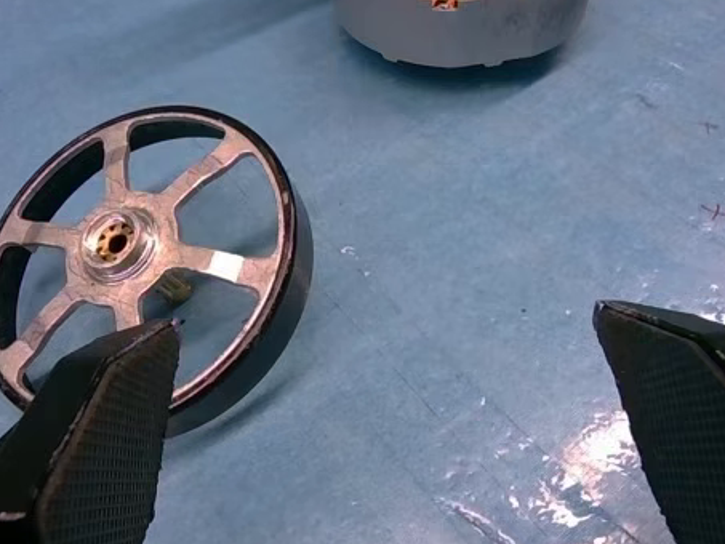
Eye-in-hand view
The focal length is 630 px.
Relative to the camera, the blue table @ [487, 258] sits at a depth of 179 mm.
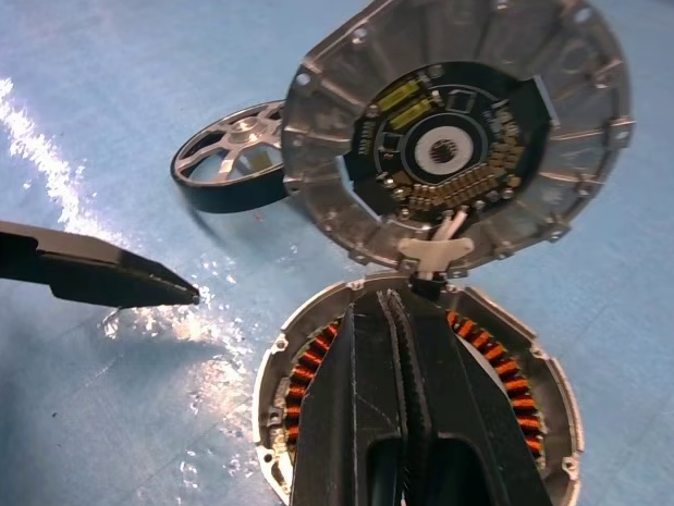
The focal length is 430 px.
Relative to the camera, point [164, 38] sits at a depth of 343 mm.
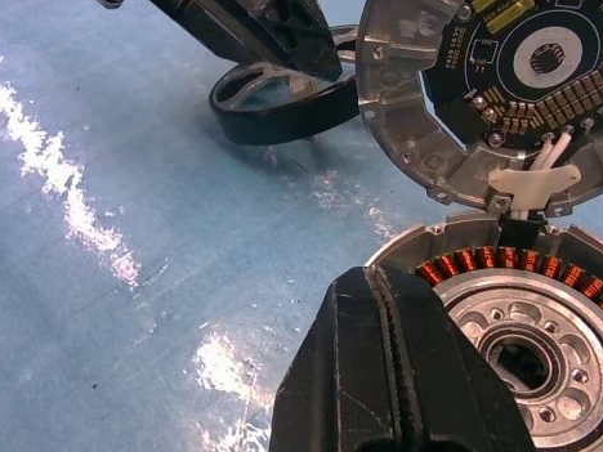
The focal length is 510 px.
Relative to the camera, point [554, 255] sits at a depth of 159 mm.
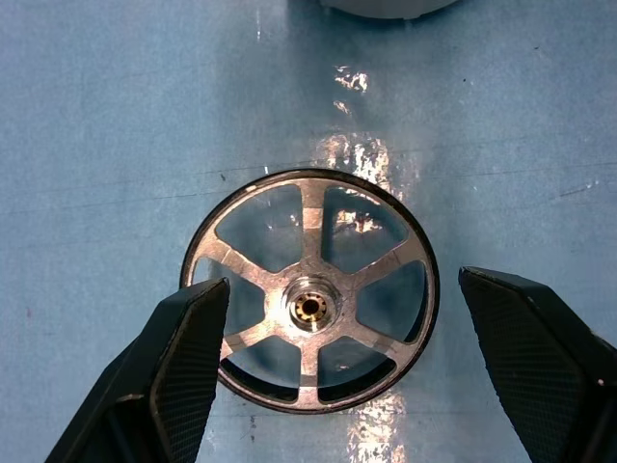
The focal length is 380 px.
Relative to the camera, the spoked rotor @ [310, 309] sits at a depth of 123 mm.
